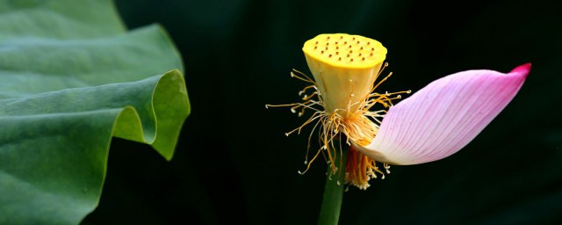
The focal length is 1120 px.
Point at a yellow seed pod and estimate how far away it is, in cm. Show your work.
Position in the image: (343, 68)
Edge pixels: (341, 33), (345, 116)
Span in pixels = sqrt((345 - 341)^2 + (116 - 33)^2) = 83 px
True span: about 4.0 cm
Distance = focal length * true span / span in pixels = 1120 * 4.0 / 83 = 54.0 cm
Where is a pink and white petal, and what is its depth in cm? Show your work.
Position in the image: (443, 116)
Edge pixels: (366, 155), (529, 68)
Span in pixels = sqrt((529 - 366)^2 + (155 - 68)^2) = 185 px
True span: about 8.5 cm
Distance = focal length * true span / span in pixels = 1120 * 8.5 / 185 = 51.5 cm
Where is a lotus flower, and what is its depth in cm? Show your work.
Position in the image: (400, 120)
Edge pixels: (269, 105), (498, 112)
Span in pixels = sqrt((498 - 269)^2 + (112 - 105)^2) = 229 px
True span: about 10.9 cm
Distance = focal length * true span / span in pixels = 1120 * 10.9 / 229 = 53.3 cm
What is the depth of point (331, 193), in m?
0.57
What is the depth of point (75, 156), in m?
0.52
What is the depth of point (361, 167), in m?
0.57
